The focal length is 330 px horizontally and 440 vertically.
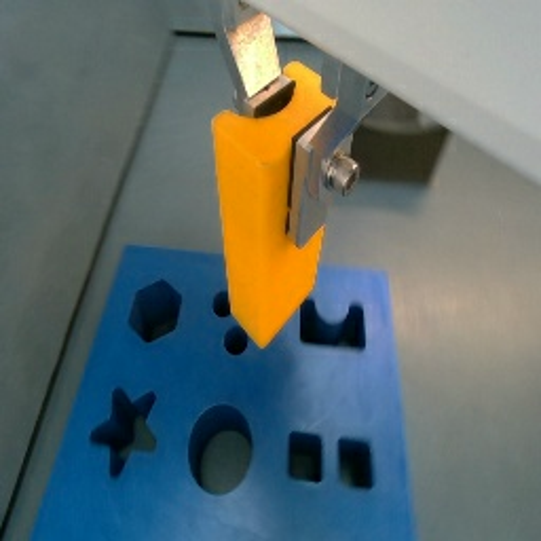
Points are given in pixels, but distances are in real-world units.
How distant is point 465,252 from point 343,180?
0.310 metres

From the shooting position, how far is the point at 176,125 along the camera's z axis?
446mm

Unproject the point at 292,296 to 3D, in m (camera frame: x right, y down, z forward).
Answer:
(0.016, 0.010, 0.188)

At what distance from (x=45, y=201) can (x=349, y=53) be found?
33.1 cm

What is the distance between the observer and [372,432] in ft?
0.738

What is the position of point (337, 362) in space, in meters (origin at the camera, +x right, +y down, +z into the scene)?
(0.054, 0.050, 0.247)

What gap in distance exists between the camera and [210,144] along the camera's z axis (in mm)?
428

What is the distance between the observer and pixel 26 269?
28.6 centimetres

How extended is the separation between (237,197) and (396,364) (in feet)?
0.571

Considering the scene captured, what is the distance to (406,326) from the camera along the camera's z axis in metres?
0.316

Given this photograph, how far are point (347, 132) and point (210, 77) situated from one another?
44.3 centimetres

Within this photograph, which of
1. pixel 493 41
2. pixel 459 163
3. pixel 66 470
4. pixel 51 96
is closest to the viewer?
pixel 493 41

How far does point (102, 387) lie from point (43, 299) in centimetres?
10.6

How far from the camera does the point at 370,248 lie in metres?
0.356

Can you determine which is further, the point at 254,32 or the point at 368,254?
the point at 368,254

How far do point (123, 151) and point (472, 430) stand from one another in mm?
434

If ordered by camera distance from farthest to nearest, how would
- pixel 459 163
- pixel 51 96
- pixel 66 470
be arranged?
1. pixel 459 163
2. pixel 51 96
3. pixel 66 470

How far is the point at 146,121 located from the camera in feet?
1.480

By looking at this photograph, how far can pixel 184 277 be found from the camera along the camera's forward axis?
28.0 cm

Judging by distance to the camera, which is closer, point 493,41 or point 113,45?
point 493,41

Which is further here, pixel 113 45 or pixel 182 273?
pixel 113 45

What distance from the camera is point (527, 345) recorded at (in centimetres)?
30.7

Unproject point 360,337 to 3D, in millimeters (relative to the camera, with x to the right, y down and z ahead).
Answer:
(79, 40, 272)
